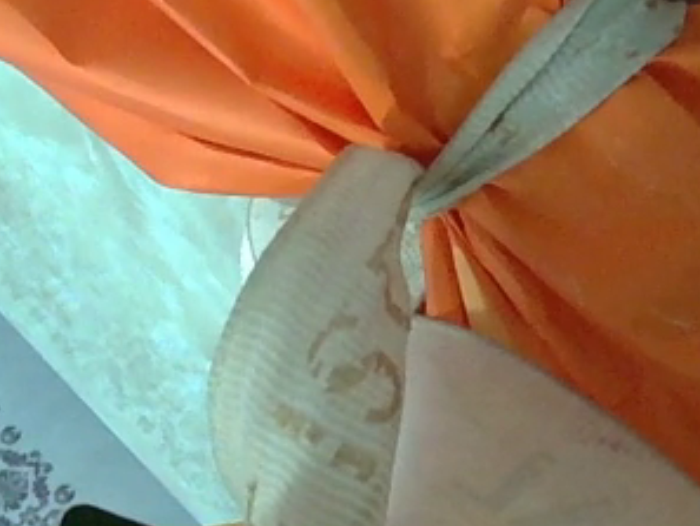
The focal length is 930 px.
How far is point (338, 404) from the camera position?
83 millimetres

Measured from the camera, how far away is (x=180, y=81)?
10.6 centimetres

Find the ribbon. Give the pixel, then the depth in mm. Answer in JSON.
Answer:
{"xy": [321, 388], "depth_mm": 82}

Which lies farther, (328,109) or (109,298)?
(109,298)

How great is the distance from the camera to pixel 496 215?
100 mm

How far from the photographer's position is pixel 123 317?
0.393 m

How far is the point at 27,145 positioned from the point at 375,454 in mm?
279

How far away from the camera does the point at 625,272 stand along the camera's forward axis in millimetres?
96

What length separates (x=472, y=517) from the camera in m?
0.085

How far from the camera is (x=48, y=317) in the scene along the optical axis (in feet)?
1.670

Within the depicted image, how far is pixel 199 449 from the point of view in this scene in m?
0.453

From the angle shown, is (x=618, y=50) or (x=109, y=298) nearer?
(x=618, y=50)

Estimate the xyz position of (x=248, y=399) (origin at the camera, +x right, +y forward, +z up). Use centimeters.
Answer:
(-0.9, 8.2, -1.2)

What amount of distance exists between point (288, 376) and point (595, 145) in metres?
0.042

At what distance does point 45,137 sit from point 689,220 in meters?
0.257

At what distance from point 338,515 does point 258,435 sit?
10mm

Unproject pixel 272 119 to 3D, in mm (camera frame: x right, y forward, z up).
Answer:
(-9, 104, 16)
